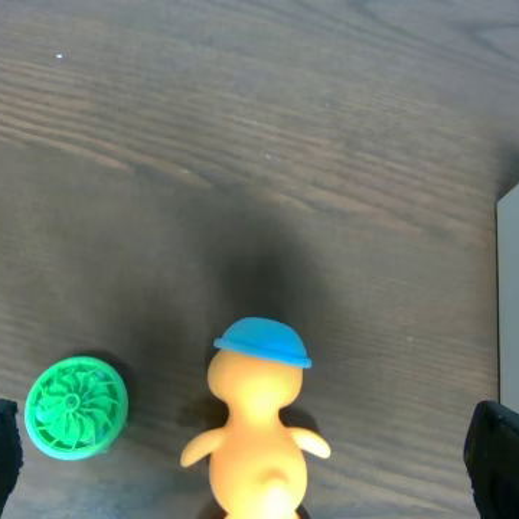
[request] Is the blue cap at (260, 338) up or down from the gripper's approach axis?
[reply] down
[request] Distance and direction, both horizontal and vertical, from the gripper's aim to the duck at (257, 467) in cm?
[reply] right by 1.0, down by 11.1
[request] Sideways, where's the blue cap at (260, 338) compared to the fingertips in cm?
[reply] right by 1.3
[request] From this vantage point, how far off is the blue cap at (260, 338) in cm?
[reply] 24.7
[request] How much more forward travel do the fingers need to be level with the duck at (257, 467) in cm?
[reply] 8.3
